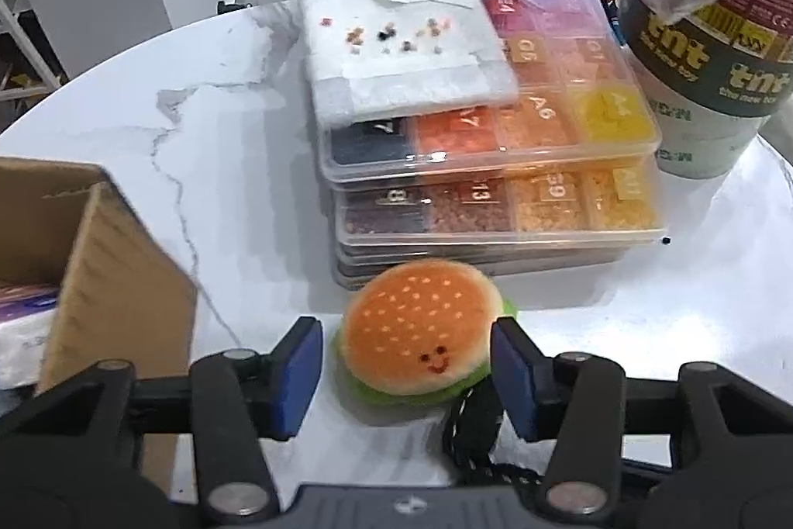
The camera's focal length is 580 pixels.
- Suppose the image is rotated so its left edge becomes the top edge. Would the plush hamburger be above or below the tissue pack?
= below
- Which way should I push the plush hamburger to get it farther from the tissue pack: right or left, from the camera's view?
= right
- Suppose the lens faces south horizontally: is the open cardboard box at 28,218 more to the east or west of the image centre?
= east
